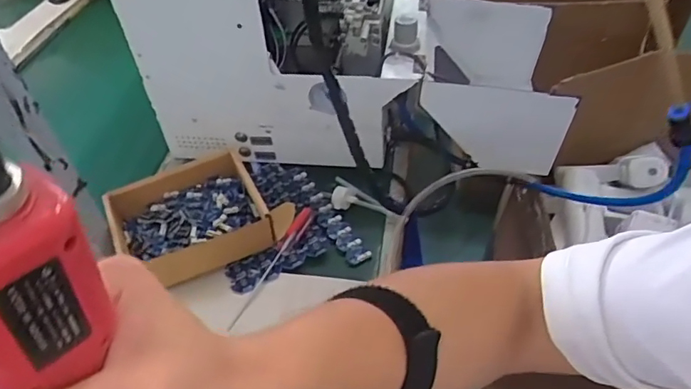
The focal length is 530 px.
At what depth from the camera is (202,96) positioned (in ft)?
2.142

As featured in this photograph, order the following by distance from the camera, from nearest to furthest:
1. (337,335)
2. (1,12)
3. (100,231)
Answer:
(337,335), (100,231), (1,12)

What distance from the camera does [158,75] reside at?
25.00 inches

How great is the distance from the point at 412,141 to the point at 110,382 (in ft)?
1.945

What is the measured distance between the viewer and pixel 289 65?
64.0 centimetres

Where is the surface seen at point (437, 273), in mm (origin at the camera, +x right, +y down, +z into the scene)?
(58, 50, 336)

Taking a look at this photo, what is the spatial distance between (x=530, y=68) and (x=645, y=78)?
0.410 metres

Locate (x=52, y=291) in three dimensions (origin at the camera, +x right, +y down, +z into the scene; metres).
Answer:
(-0.080, 0.027, 0.145)

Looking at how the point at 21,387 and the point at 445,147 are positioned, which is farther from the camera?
the point at 445,147

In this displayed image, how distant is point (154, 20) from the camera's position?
0.585 meters

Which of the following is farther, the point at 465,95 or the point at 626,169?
the point at 626,169

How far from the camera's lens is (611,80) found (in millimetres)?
1065

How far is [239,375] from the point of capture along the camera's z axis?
21.5cm

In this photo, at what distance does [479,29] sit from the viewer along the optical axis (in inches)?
30.59

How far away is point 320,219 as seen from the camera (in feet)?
2.122

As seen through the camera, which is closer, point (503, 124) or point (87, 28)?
point (503, 124)

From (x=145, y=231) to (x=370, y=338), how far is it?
42.3 centimetres

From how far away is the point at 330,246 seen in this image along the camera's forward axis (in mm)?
621

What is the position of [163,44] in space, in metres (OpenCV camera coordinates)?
(-0.209, -0.172, 0.606)

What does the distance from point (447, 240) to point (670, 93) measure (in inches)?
27.62

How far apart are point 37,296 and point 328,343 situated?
15.6cm

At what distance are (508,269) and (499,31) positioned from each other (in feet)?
1.747

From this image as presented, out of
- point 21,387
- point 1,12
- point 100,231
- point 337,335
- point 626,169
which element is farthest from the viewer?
point 1,12
